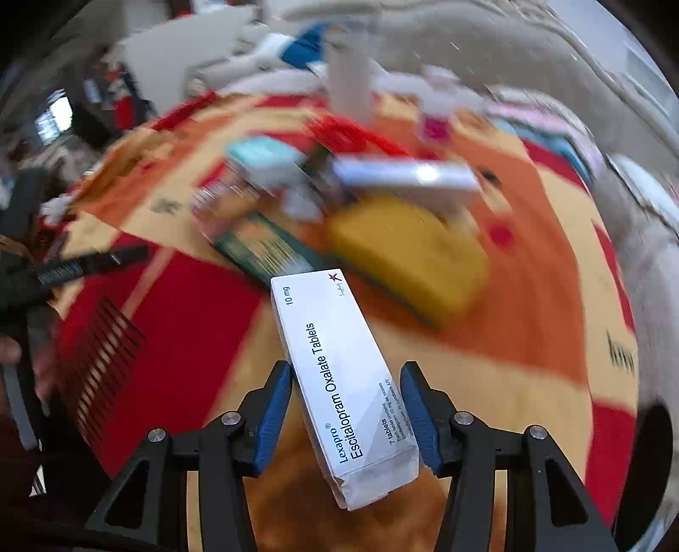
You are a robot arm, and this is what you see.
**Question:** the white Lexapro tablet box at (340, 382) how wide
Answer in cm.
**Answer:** 4.2

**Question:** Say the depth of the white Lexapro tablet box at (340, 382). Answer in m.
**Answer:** 0.111

